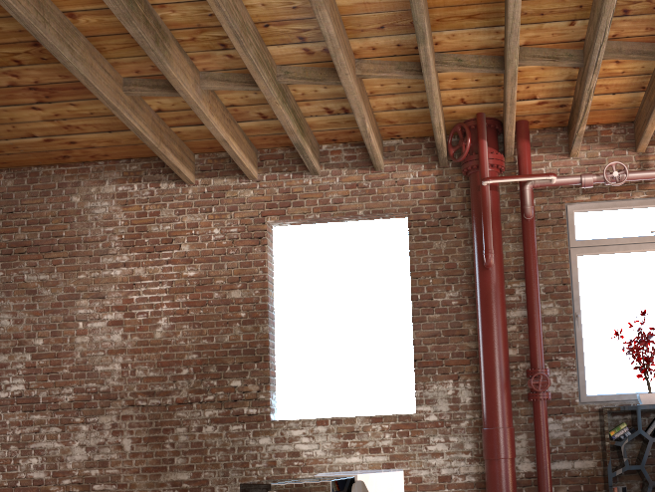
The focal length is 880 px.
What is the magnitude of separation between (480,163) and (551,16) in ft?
5.58

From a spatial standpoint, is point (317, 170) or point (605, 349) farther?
point (317, 170)

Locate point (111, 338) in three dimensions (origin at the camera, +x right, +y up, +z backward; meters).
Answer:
(-1.94, -0.85, -8.21)

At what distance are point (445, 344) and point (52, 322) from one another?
11.9 ft

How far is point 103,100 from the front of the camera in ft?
21.8

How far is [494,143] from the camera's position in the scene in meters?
7.63

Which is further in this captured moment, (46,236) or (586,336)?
(46,236)

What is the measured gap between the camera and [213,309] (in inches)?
318

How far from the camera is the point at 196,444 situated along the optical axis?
7.86 meters

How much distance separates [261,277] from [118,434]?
6.19 ft

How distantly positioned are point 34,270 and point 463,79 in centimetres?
435

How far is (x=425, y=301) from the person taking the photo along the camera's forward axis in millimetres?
7741

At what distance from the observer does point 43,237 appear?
8.54 metres

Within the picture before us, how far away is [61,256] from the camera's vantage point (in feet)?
27.8

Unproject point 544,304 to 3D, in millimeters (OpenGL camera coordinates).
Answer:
(1895, -506, -7534)

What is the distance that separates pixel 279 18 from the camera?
6.05 m

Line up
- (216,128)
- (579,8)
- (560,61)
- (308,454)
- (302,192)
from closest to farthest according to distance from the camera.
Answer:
(579,8), (560,61), (216,128), (308,454), (302,192)

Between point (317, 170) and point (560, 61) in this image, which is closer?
point (560, 61)

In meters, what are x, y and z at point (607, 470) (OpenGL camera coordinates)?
(2.28, -1.83, -6.86)

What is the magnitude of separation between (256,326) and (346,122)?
1.98 m

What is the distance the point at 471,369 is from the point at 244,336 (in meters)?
2.06

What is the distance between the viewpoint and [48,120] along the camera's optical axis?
7.66 meters

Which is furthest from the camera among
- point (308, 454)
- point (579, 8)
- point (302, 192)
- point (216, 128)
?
point (302, 192)
